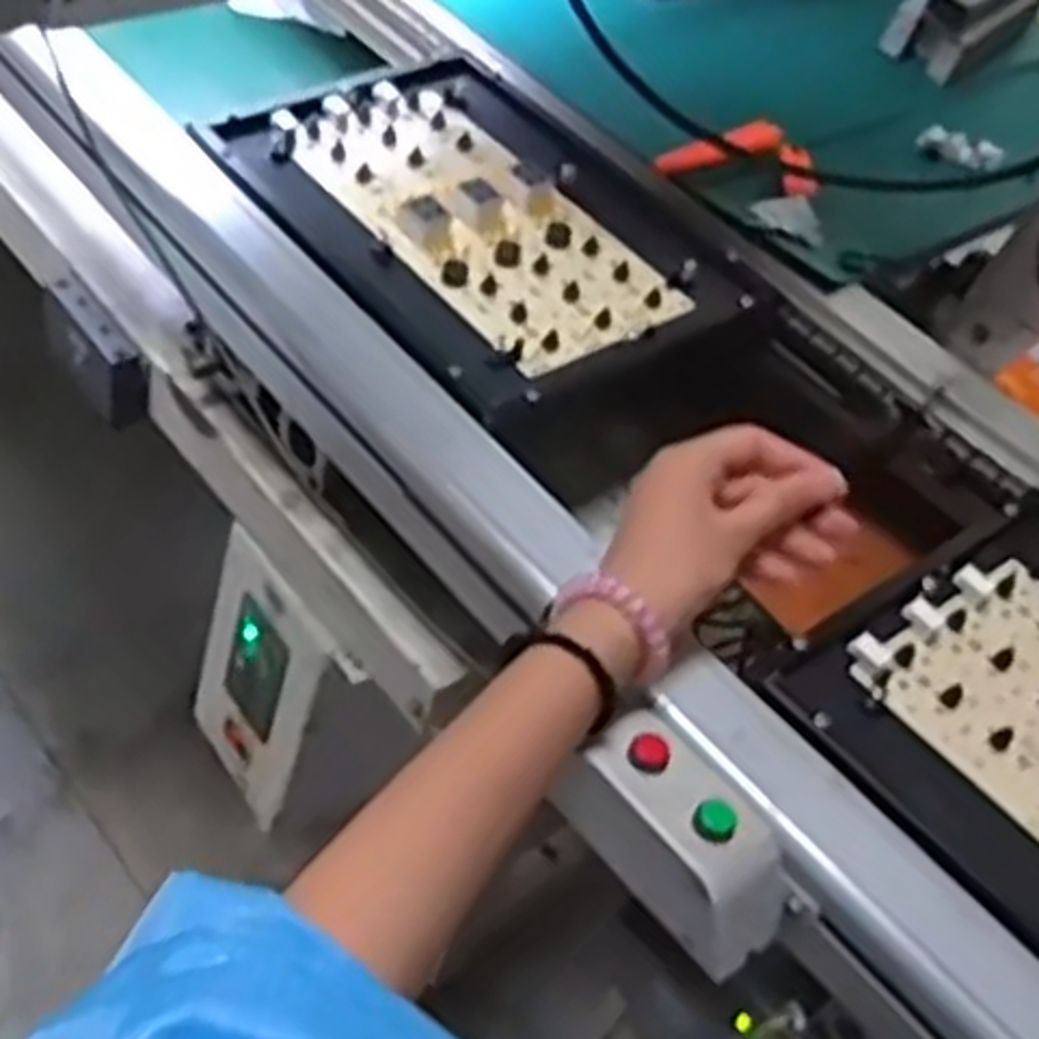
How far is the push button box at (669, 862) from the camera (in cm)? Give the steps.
Endpoints: (591, 744), (775, 937)
Real size: about 11.4 cm
Apparent size = sqrt((775 - 591)^2 + (937 - 744)^2) = 267 px
Focal length: about 1260 px
Depth = focal length * real size / apparent size = 1260 * 11.4 / 267 = 53.8 cm
